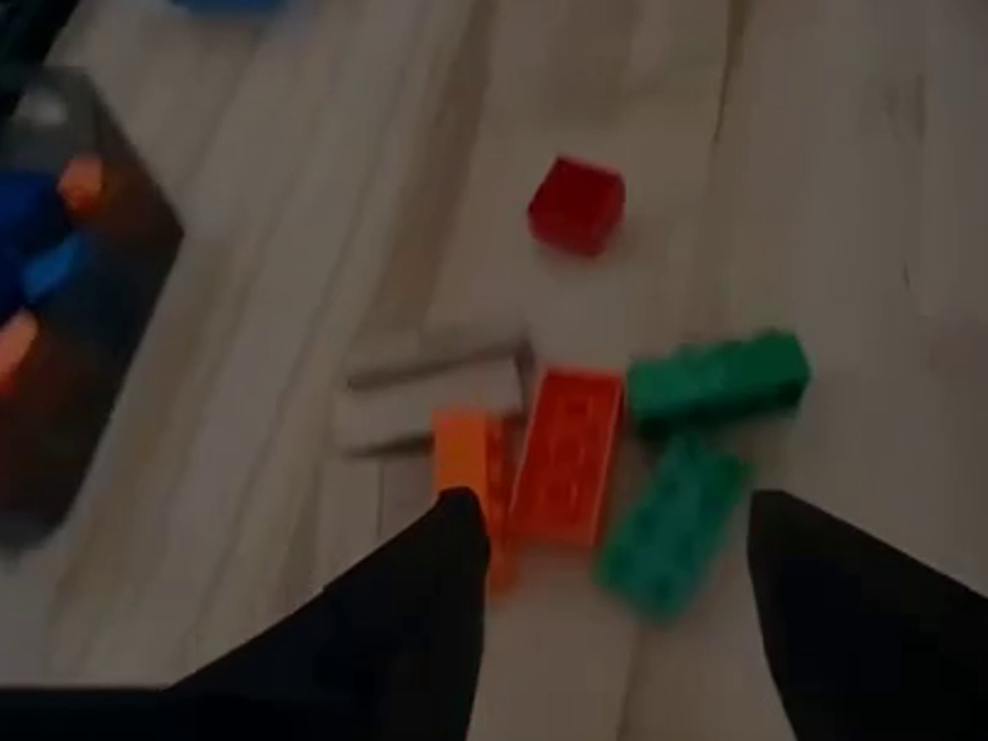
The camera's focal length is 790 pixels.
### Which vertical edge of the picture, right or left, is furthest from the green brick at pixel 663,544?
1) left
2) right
1)

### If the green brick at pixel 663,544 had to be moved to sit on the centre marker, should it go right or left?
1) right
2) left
2)

